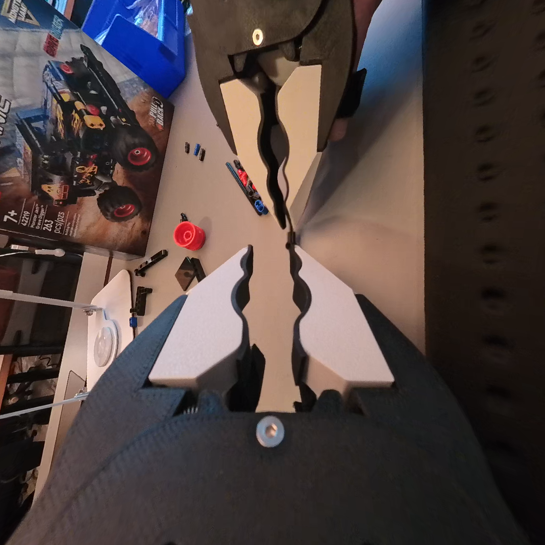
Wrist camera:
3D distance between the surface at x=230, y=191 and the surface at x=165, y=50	26.2 centimeters.
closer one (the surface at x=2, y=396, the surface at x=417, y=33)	The surface at x=417, y=33.
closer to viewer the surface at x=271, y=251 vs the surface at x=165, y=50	The surface at x=271, y=251.
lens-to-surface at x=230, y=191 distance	26.7 centimeters.
